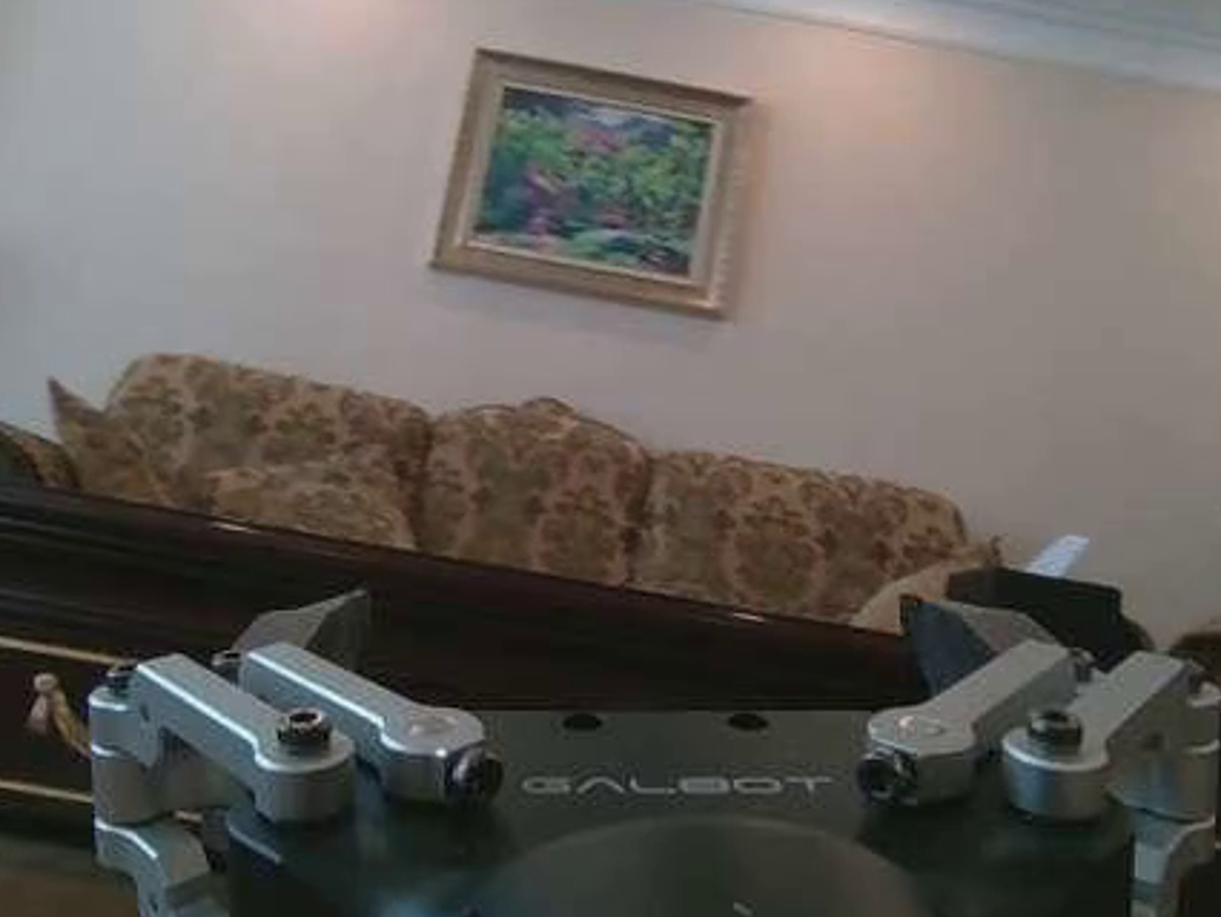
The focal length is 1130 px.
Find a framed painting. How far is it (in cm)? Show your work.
Pixel: (591, 179)
Endpoints: (457, 158), (736, 208)
Apparent size = √((736 − 457)² + (208 − 158)²) = 283 px
True size ≈ 80.5 cm
Depth = focal length × true size / apparent size = 1130 × 80.5 / 283 = 321.4 cm
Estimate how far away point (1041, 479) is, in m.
3.062
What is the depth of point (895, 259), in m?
3.198
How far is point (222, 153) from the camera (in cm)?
316.7
